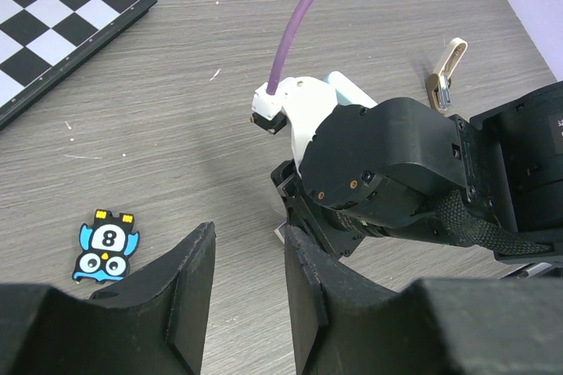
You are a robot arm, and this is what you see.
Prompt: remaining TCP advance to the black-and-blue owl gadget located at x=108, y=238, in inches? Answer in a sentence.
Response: In the pointing direction, the distance still to close between the jaws and the black-and-blue owl gadget located at x=108, y=238 is 3 inches.

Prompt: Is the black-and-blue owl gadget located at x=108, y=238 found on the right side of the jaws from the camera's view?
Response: No.

